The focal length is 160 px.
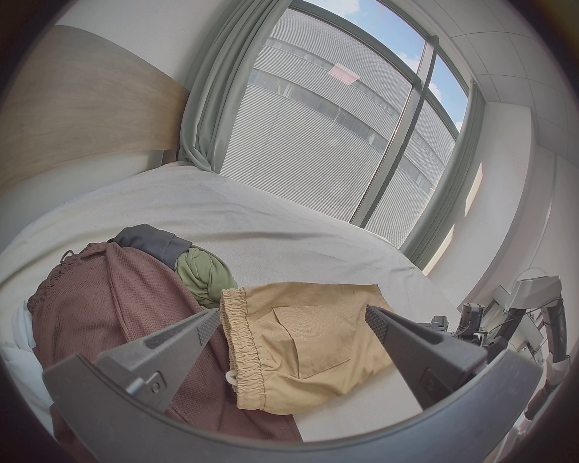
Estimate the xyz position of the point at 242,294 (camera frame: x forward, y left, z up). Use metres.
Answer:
(0.205, 0.067, -0.088)

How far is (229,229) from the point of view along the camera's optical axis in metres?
0.447

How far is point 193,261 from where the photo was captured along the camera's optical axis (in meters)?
0.237

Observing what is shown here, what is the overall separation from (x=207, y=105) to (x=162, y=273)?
3.326 ft

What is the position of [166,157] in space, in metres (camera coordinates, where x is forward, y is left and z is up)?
(0.794, 0.796, 0.480)

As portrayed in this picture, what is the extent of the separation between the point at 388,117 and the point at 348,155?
57.4 centimetres

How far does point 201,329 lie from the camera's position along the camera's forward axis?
6.7cm

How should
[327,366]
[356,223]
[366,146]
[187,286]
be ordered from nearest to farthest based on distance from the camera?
[327,366] → [187,286] → [366,146] → [356,223]

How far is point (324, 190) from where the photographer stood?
51.30 inches

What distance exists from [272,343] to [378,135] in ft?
5.319

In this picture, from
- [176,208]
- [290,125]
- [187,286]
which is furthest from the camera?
[290,125]

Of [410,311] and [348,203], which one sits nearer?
[410,311]

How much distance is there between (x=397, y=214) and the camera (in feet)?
4.622

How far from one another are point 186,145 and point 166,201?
59.8cm

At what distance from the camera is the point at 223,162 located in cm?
101.7

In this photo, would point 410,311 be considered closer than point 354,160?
Yes

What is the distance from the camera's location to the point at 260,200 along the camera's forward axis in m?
0.837

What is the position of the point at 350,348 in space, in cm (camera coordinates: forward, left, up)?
(22.2, -10.6, -20.5)

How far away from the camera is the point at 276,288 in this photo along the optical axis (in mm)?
250

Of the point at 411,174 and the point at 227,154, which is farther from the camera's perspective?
the point at 411,174

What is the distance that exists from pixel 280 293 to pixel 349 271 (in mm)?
368

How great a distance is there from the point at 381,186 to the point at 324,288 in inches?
51.17

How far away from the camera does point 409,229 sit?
151.6 cm
